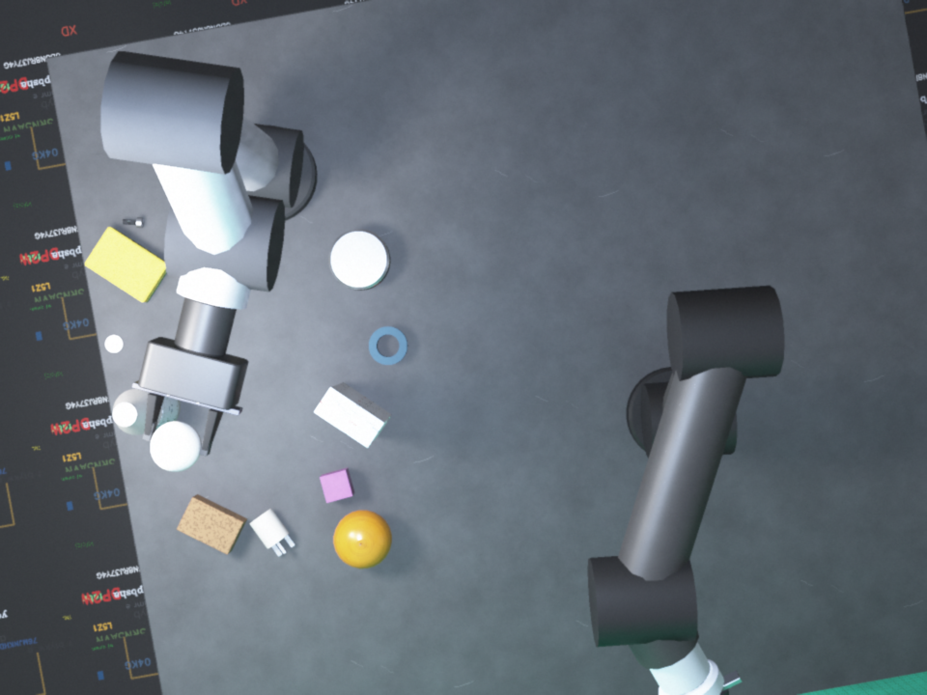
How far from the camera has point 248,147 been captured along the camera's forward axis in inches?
55.52

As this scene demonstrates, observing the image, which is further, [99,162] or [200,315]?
[99,162]

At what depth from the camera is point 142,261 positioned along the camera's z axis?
178.2cm

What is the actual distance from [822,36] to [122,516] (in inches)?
63.70

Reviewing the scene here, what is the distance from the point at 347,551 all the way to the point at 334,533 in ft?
0.129

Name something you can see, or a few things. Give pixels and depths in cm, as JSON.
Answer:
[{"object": "charger", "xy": [271, 531], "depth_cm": 177.9}, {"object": "box", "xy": [352, 413], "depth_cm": 163.0}]

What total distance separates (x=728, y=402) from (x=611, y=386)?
16.79 inches

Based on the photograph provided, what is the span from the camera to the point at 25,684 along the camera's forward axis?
2.569m

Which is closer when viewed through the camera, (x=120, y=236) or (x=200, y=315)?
(x=200, y=315)

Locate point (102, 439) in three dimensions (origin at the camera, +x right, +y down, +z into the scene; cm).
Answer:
(-72.6, 18.6, 256.6)

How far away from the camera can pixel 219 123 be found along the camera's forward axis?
3.838 feet

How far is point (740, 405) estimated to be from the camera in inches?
71.27

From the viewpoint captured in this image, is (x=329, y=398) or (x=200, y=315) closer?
(x=200, y=315)

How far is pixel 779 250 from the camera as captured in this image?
5.934 ft

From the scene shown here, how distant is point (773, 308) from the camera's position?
1372 millimetres

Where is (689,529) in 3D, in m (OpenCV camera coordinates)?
(0.250, 0.201, 1.408)

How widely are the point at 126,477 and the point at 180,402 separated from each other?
13.2 centimetres

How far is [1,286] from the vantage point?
2.563m
